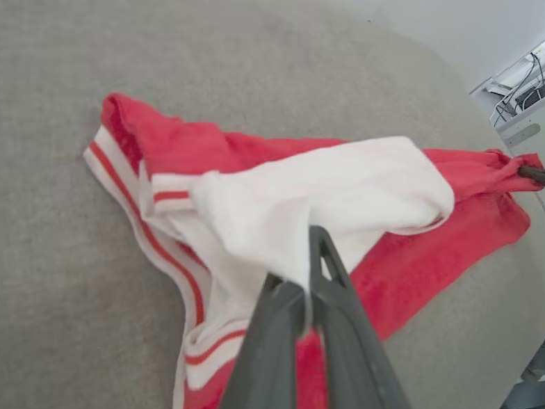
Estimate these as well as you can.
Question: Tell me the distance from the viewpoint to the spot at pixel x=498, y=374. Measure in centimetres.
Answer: 28.0 centimeters.

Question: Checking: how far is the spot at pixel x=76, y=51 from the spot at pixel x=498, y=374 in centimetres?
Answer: 39.9 centimeters.

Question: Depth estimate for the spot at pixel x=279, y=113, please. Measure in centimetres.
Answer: 26.9 centimeters.

